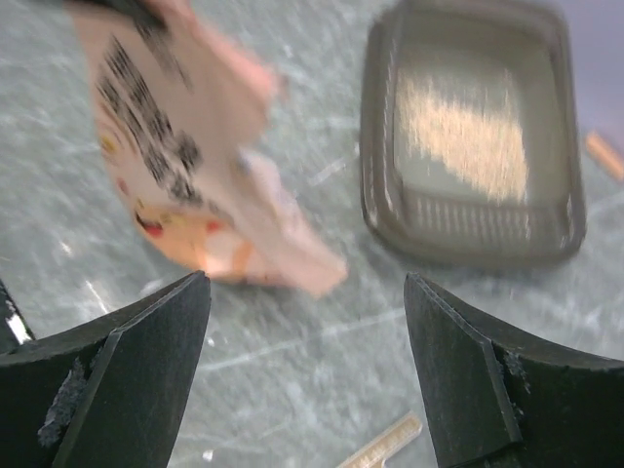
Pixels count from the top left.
Measure how far pixel (x=215, y=408) and pixel (x=505, y=64) are from each other. [cm] -> The straight-line distance between pixel (x=215, y=408) and pixel (x=505, y=64) is 59.5 cm.
How much more distant from the viewpoint is pixel (x=505, y=64) than pixel (x=376, y=142), in cm? -> Pixel (x=505, y=64) is farther from the camera than pixel (x=376, y=142) by 14.5 cm.
which of pixel (x=376, y=234) and pixel (x=137, y=20) does the camera see from farther away -> In terms of distance to the camera, between pixel (x=376, y=234) and pixel (x=137, y=20) the larger belongs to pixel (x=376, y=234).
Which is closer: pixel (x=32, y=111), pixel (x=215, y=408)? -> Of pixel (x=32, y=111) and pixel (x=215, y=408), the lower depth value goes to pixel (x=215, y=408).
Pixel (x=32, y=111) and pixel (x=137, y=20): distance, in cm? -> Taking depth into account, pixel (x=32, y=111) and pixel (x=137, y=20) are 34.9 cm apart.
